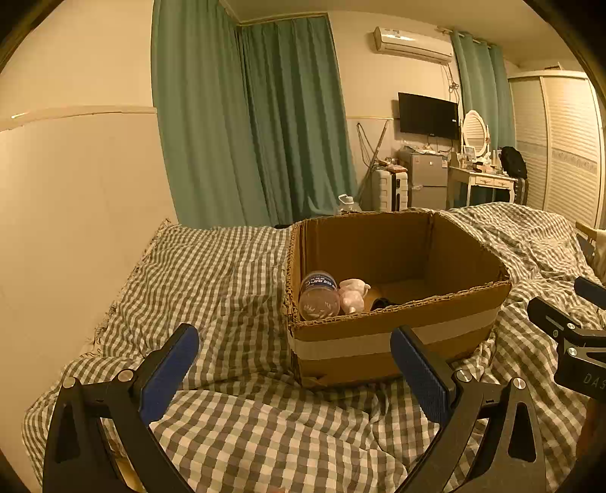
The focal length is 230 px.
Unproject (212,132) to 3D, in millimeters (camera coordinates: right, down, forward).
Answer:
(-505, -786, 1225)

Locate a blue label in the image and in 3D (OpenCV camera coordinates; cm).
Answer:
[322,282], at (4.2, 3.4, 34.6)

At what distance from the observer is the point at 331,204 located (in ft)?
7.398

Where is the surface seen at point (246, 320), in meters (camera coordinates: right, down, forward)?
(-0.081, 0.103, 0.381)

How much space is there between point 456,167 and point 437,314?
8.030 feet

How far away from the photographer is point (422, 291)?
400 millimetres

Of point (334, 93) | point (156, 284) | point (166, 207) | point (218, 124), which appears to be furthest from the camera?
point (334, 93)

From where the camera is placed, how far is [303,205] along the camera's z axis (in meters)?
2.366

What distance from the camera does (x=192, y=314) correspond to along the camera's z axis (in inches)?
16.77

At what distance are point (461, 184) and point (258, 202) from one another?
80.09 inches

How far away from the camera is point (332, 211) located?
7.340 ft

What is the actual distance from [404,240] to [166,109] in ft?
3.553

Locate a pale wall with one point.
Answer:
[76, 228]

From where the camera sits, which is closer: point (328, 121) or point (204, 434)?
point (204, 434)

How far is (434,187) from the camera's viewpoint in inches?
71.28

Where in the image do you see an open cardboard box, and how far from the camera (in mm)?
(369, 344), 203 mm

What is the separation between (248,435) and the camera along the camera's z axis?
0.161 meters

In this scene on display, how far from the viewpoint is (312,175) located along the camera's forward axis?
7.121 feet

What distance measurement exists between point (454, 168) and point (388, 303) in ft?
7.658

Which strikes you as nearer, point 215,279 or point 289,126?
point 215,279
